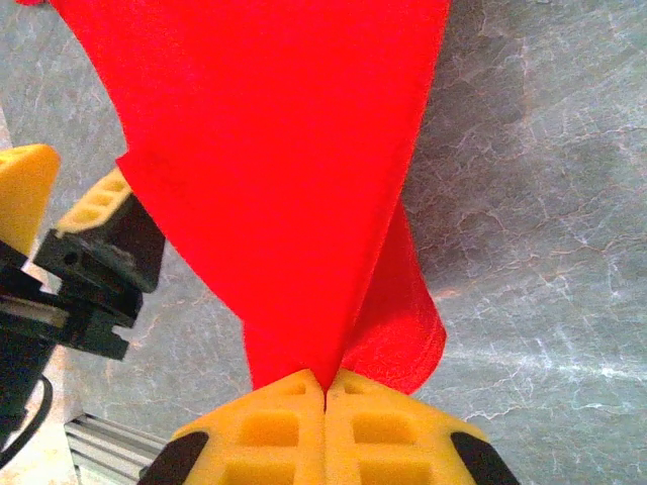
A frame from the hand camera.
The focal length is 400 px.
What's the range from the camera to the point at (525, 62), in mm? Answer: 206 millimeters.
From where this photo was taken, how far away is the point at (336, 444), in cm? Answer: 6.1 centimeters.
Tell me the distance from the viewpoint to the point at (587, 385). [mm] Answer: 221 millimeters.
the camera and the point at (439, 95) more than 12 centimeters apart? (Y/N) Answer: Y.
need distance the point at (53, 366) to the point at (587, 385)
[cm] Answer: 72.1 centimeters.
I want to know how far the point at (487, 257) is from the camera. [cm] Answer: 23.6 centimeters.
